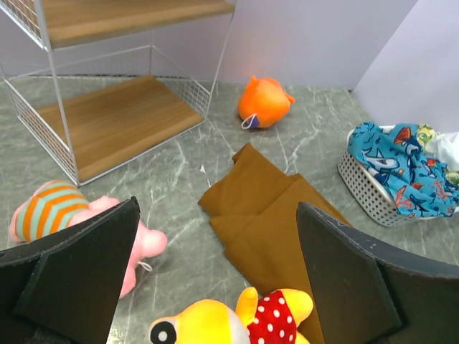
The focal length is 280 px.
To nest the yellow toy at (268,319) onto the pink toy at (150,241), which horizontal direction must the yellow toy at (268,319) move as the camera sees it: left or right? Left.
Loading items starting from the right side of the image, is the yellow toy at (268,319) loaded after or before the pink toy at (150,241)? Before.
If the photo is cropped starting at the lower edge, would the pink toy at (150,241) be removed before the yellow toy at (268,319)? No.
